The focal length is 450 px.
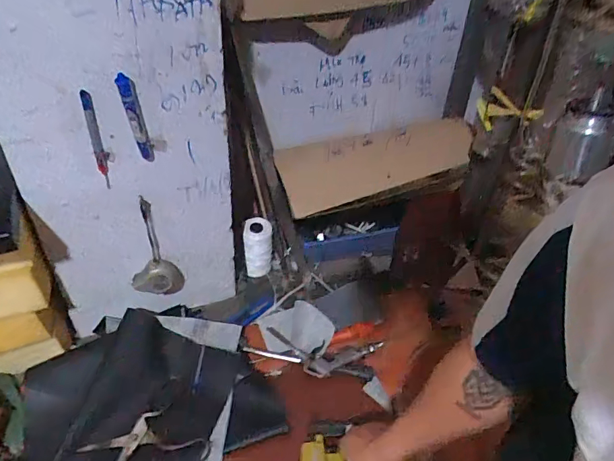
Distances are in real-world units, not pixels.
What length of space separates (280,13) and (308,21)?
0.117m

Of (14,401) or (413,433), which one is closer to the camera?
(413,433)

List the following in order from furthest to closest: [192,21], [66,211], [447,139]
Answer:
[447,139]
[66,211]
[192,21]

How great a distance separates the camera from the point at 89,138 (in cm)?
65.9

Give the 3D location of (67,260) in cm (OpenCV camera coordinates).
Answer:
(-40.7, 5.1, 76.8)

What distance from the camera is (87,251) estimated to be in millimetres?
773

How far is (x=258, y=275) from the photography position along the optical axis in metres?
1.033

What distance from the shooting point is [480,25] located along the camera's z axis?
100.1cm

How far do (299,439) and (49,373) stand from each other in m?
0.439

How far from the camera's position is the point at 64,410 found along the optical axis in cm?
72.4

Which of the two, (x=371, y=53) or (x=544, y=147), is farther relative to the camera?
(x=371, y=53)

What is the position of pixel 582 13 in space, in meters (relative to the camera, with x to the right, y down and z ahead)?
(0.427, -0.336, 0.699)

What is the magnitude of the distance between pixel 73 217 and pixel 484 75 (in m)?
0.949

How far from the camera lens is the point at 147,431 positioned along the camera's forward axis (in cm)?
73.2

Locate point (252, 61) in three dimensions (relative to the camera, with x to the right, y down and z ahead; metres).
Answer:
(-0.104, -0.319, 0.855)

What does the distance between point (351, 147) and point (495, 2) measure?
438 millimetres

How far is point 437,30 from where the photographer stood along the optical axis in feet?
3.136

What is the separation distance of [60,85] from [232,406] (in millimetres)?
560

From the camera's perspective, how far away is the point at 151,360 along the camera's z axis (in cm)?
80.0

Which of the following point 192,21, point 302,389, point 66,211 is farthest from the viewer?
point 302,389

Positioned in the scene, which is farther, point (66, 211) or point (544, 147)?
point (544, 147)

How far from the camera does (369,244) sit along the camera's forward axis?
1046 mm

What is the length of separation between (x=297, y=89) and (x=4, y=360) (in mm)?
737
